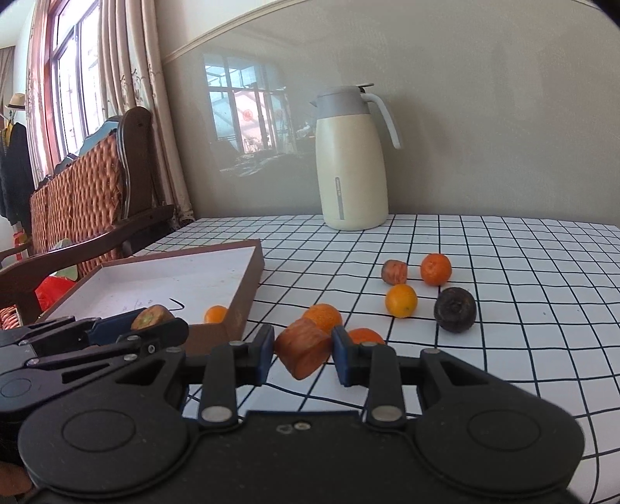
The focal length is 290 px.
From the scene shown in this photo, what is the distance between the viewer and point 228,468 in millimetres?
41

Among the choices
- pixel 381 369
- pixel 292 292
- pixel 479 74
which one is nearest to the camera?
pixel 381 369

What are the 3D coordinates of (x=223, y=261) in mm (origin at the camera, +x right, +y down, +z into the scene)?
(-125, -2, 444)

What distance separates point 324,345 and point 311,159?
23.77 inches

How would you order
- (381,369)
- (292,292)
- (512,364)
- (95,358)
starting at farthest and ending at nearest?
(292,292)
(512,364)
(95,358)
(381,369)

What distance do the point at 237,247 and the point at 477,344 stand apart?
0.350 meters

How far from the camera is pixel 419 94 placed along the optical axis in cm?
48.9

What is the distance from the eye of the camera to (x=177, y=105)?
747 millimetres

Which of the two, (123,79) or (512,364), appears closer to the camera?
(512,364)

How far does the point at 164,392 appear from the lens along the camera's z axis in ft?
0.206

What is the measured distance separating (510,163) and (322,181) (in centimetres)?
40.2

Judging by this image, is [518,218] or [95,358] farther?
[518,218]

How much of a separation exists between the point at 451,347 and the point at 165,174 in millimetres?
881

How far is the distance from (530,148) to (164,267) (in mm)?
749

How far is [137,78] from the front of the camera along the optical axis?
0.681m

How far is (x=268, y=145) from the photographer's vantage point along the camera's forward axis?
2.255 feet

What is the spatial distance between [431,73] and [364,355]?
0.604 metres

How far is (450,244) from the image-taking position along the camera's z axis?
0.421 m

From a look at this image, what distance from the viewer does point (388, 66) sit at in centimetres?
48.8

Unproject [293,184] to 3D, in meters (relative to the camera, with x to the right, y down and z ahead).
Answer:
(-0.024, -0.196, 0.703)

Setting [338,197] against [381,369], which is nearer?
[381,369]

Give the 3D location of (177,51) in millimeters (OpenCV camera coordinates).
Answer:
(-392, -657, 656)

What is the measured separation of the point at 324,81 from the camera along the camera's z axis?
21.99 inches
